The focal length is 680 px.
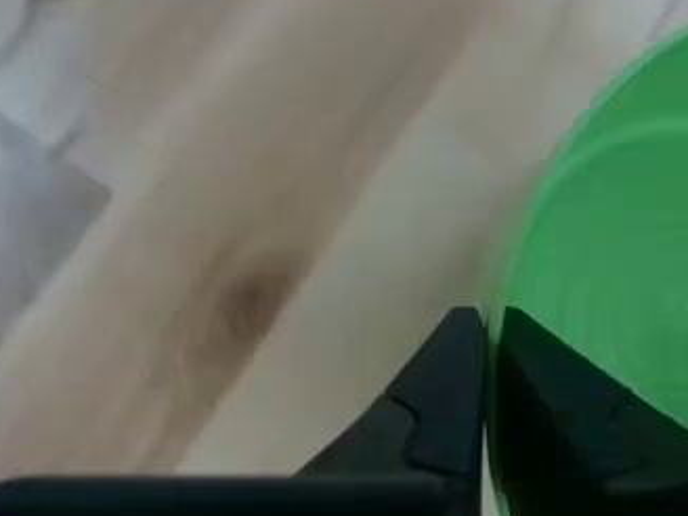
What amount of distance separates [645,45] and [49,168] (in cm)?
16.0

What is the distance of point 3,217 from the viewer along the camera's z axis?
144 mm

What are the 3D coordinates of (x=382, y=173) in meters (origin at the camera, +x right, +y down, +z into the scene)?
(0.010, -0.021, 0.166)

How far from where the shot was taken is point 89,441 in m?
0.15

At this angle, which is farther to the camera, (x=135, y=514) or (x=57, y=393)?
(x=57, y=393)

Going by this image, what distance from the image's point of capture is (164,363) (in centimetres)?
15.2

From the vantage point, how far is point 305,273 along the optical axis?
160 mm

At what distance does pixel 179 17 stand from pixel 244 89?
0.02 m

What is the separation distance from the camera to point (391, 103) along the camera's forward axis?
16.6cm

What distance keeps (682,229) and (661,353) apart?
0.090 feet

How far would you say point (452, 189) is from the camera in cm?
17.1

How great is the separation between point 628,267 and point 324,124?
0.08 meters

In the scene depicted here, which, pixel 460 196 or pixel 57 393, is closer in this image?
pixel 57 393

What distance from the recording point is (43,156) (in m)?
0.15

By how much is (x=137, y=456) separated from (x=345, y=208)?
0.229 feet

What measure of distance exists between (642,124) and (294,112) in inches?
3.06

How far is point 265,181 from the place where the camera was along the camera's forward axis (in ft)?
0.52

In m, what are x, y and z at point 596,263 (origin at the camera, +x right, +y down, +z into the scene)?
(0.053, 0.001, 0.138)

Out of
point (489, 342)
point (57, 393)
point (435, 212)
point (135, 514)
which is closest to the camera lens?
point (135, 514)

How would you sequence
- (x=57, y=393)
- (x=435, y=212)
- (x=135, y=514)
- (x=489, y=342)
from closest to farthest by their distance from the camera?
1. (x=135, y=514)
2. (x=489, y=342)
3. (x=57, y=393)
4. (x=435, y=212)

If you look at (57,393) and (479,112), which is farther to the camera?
(479,112)

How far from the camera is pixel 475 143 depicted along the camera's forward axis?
0.17m

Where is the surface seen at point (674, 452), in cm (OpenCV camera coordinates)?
(3.0, 1.8, 6.0)
